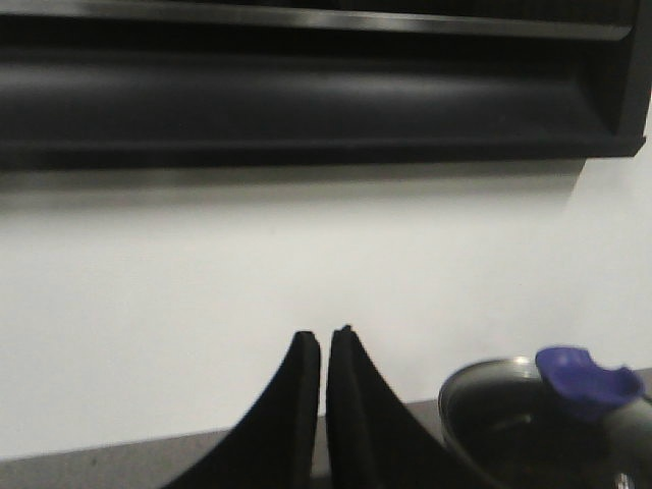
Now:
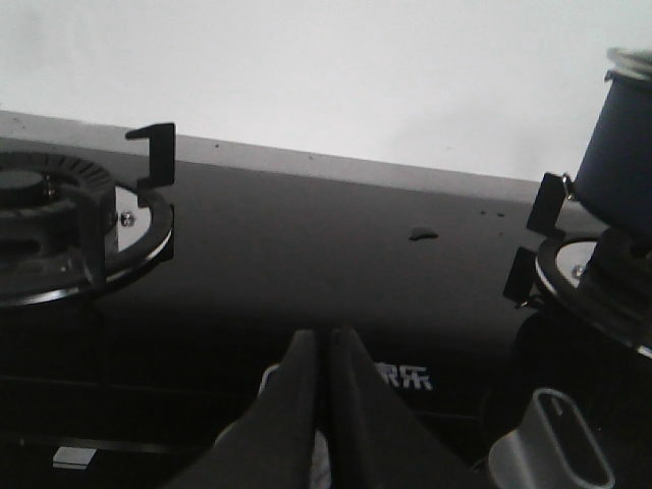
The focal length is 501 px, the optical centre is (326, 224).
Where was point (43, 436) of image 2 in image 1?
out of view
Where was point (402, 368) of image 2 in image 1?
out of view
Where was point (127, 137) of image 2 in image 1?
out of view
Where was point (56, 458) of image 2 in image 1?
out of view
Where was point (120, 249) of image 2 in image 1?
out of view
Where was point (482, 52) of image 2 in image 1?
[346, 312]
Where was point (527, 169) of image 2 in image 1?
[414, 397]
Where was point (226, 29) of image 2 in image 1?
[85, 354]
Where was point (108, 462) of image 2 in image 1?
out of view
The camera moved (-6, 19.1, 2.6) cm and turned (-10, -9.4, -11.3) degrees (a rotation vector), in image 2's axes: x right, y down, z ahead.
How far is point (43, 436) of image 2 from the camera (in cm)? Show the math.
In image 1: out of view, so can't triangulate
Estimated depth: about 19.1 cm
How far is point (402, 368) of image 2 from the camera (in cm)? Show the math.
In image 1: out of view, so can't triangulate
Estimated depth: about 25.2 cm
